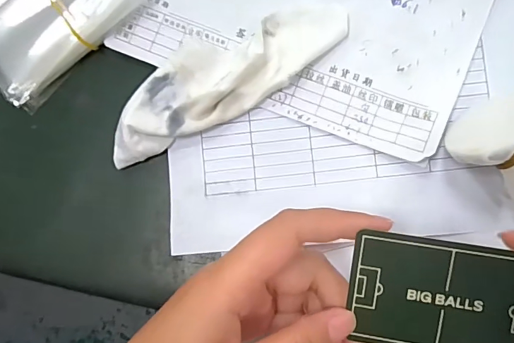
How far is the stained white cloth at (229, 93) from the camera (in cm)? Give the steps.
Edge pixels: (117, 126), (348, 17)
True size: about 15.0 cm
Apparent size = sqrt((348 - 117)^2 + (126 - 17)^2) = 255 px
Focal length: about 420 px
Distance = focal length * true size / apparent size = 420 * 15.0 / 255 = 24.7 cm
